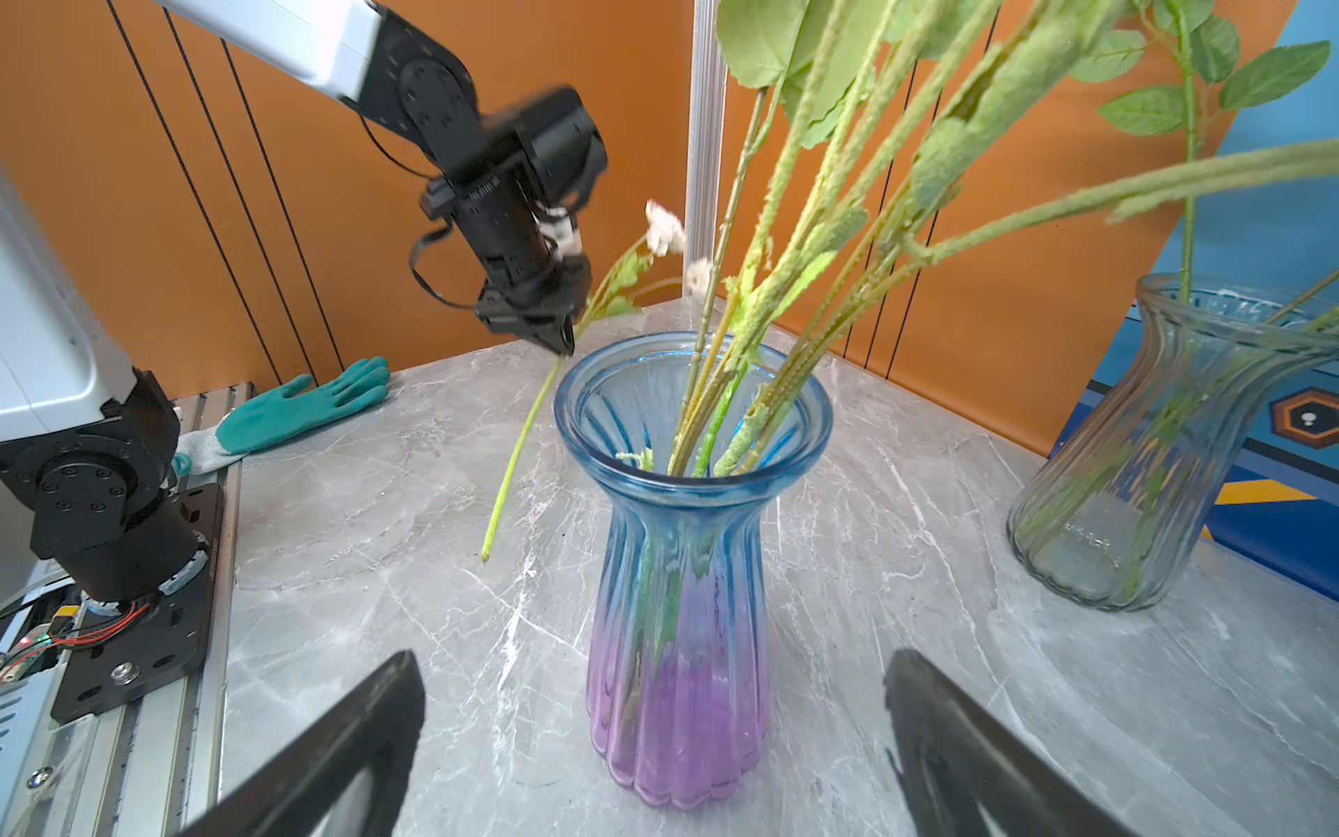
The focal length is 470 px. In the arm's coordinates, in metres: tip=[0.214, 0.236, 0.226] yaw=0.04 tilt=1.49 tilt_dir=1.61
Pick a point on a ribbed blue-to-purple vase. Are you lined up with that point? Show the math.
Ribbed blue-to-purple vase: pixel (688, 566)
Going straight down, the gripper lands: below the picture
Error right in the picture ≈ 0.013 m
Error up in the picture ≈ 0.065 m
Picture right, in the arm's axes = (cos(yaw), sin(yaw)) = (cos(0.04), sin(0.04)) = (0.999, 0.040)
Picture up, in the arm's axes = (-sin(yaw), cos(yaw)) = (-0.040, 0.999)
Move = error right × picture right + error up × picture up = 0.013 × (0.999, 0.040) + 0.065 × (-0.040, 0.999) = (0.010, 0.065) m
New position = tip + move = (0.214, 0.236) + (0.010, 0.065) = (0.224, 0.301) m
Length of the move = √(0.010² + 0.065²) = 0.066 m
Lined up (within 0.02 m)? 0.066 ≥ 0.02, so no
